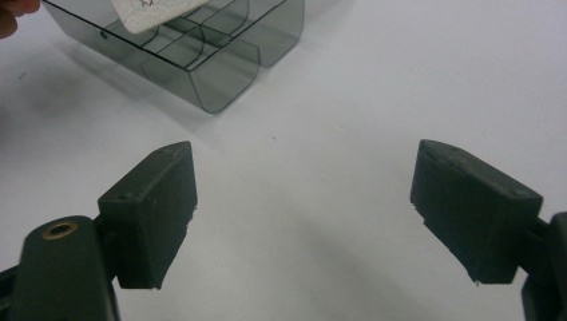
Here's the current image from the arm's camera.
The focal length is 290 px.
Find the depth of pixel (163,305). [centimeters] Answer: 13.7cm.
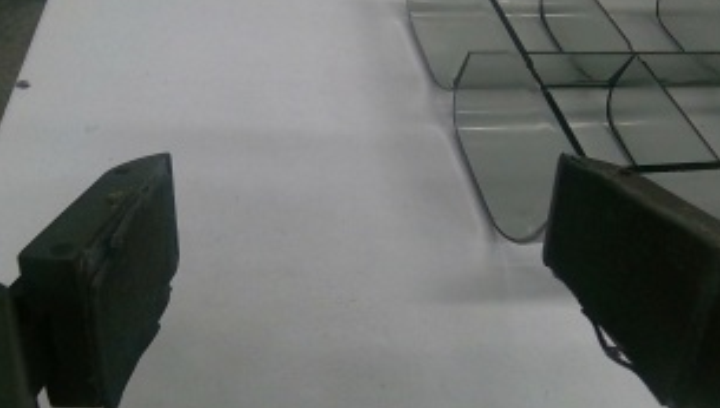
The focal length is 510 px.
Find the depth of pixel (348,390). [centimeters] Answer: 12.4cm.
